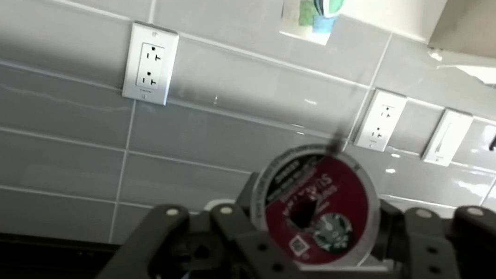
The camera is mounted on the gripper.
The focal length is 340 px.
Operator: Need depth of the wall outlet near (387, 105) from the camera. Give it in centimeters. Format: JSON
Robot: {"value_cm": 65}
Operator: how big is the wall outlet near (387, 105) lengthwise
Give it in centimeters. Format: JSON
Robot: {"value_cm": 11}
